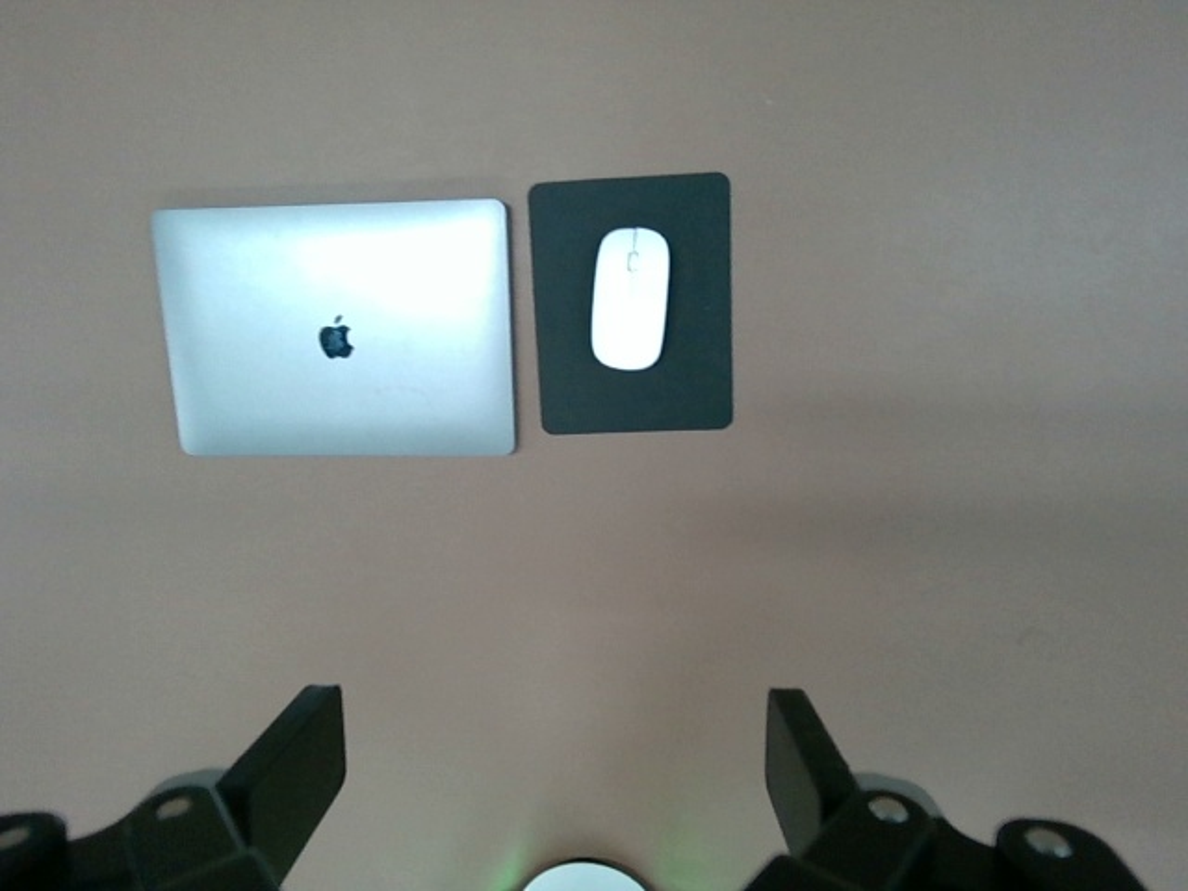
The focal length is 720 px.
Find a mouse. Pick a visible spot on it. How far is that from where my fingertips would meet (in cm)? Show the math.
Where the fingertips would meet: at (554, 725), depth ≈ 16.4 cm
Mouse: at (628, 314), depth ≈ 58.4 cm
Ahead = object depth − fingertip depth = 58.4 − 16.4 = 42.0 cm
Right of the fingertips ≈ 3.3 cm
Down from the fingertips ≈ -17.5 cm
Total distance = √(ahead² + right² + down²) = √(42.0² + 3.3² + (-17.5)²) = 45.6 cm
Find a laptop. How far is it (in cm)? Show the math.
Location: (336, 329)
Opposite edges: (165, 337), (508, 326)
Span in the image = √((508 − 165)² + (337 − 326)²) = 343 px
Physical span ≈ 30.5 cm
Depth = focal length × physical span / span in the image = 720 × 30.5 / 343 = 64.0 cm
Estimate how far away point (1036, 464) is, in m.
0.603
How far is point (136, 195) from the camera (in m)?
0.604
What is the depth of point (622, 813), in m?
0.691
